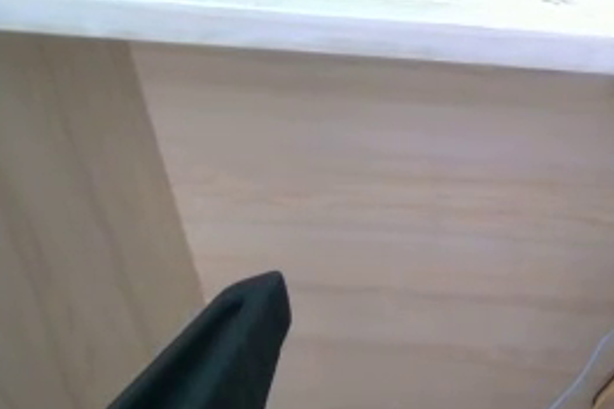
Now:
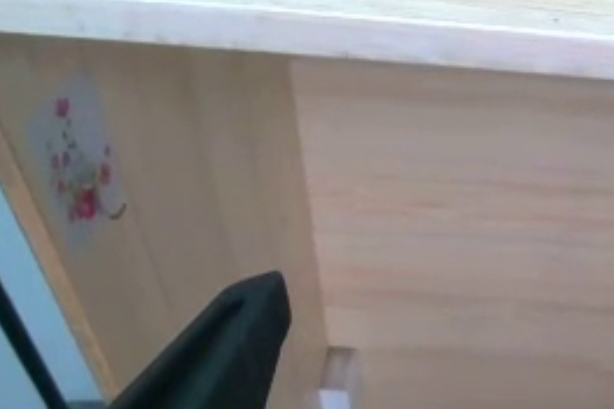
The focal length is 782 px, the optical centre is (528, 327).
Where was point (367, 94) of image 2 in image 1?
[211, 80]
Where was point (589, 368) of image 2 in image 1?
[477, 357]
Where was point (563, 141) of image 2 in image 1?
[413, 127]
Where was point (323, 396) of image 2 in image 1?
hidden
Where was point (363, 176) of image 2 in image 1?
[220, 163]
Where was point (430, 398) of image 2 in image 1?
[324, 388]
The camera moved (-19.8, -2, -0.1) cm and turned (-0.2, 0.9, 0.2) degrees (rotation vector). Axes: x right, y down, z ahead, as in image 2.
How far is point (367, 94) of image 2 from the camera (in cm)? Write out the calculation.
In image 1: (211, 80)
Lens distortion: small
Corrected for the turn = (211, 80) rotated by (0.2, -0.9, -0.2) degrees = (195, 77)
Parallax in x = 195 - 367 = -172 px
Pixels from centre = 195 - 528 = -333 px
Depth = (focal length * move right - pixels from centre * move ahead) / parallax = (782 * (-19.8) - (-333) * (-0.1)) / (-172) = (-15483.6 - 33.3) / (-172) = -15516.9 / (-172) = 90.2 cm
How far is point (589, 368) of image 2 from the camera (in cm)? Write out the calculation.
In image 1: (477, 357)
Lens distortion: small
Corrected for the turn = (477, 357) rotated by (0.2, -0.9, -0.2) degrees = (465, 354)
Parallax in x = 465 - 589 = -124 px
Pixels from centre = 465 - 528 = -63 px
Depth = (focal length * move right - pixels from centre * move ahead) / parallax = (782 * (-19.8) - (-63) * (-0.1)) / (-124) = (-15483.6 - 6.3) / (-124) = -15489.9 / (-124) = 124.9 cm
